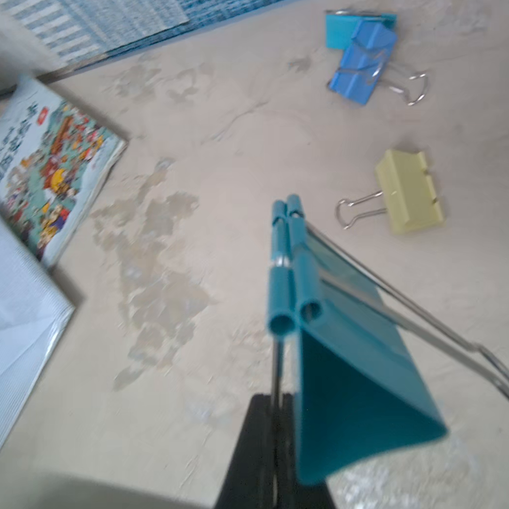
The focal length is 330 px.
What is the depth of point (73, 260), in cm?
35.6
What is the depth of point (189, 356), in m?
0.279
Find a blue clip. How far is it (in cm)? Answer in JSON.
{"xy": [361, 62], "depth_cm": 25.0}
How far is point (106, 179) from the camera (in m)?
0.368
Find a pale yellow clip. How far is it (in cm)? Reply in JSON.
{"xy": [412, 191], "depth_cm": 23.5}
